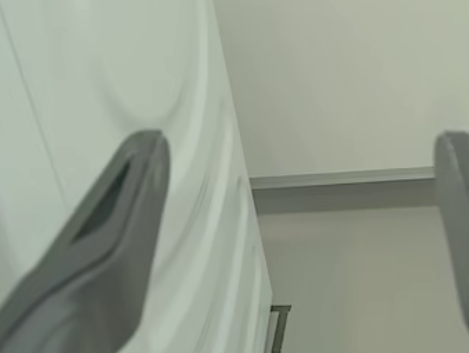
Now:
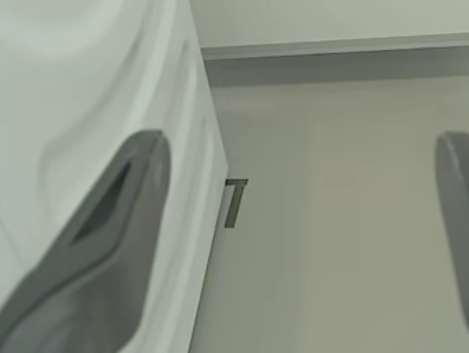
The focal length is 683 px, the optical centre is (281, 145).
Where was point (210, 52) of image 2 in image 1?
[257, 182]
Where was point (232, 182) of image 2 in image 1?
[277, 308]
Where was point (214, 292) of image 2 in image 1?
out of view
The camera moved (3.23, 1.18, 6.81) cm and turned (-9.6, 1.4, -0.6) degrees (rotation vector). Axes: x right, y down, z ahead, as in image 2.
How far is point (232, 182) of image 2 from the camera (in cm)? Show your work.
Match in image 1: (277, 308)
Lens distortion: small
Without the rotation = (277, 308) rotated by (9.6, -1.4, 0.6) degrees = (260, 191)
Disparity in x = 260 - 232 = 28 px
Pixels from centre = 260 - 281 = -21 px
Depth = (focal length * move right - pixels from centre * move ahead) / disparity = (683 * 3.23 - (-21) * 6.81) / 28 = (2206.09 - (-143.01)) / 28 = 2349.1 / 28 = 83.9 cm
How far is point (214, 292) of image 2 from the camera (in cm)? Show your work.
Match in image 1: out of view, so can't triangulate
Depth ~ 71.0 cm
